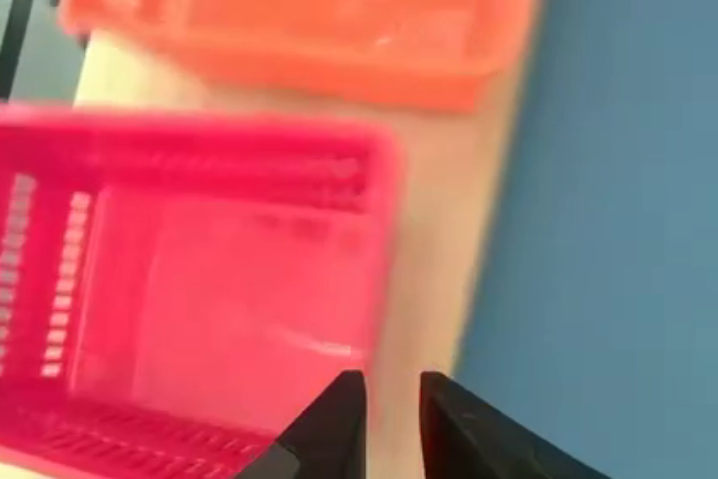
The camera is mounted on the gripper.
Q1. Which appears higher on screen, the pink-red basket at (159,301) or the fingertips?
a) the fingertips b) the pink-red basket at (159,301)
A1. b

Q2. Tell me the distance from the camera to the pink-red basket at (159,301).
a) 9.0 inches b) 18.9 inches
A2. a

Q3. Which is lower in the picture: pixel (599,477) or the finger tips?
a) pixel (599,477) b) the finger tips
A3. a

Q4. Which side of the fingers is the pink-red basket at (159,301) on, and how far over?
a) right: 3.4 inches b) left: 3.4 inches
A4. b

